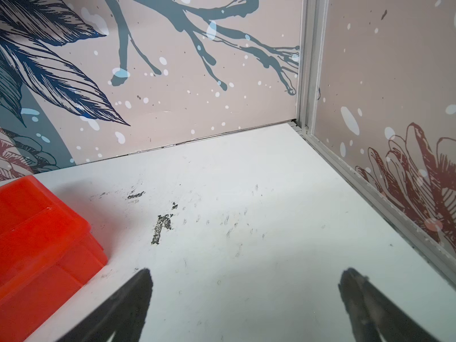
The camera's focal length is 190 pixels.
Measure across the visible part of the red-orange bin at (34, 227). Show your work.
Real size ≈ 16.0 cm
Opposite edges: (40, 183), (40, 324)
Apparent size = 324 - 183 = 141 px
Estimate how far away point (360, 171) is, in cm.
37.7
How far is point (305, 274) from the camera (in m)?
0.202
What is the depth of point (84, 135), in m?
0.427
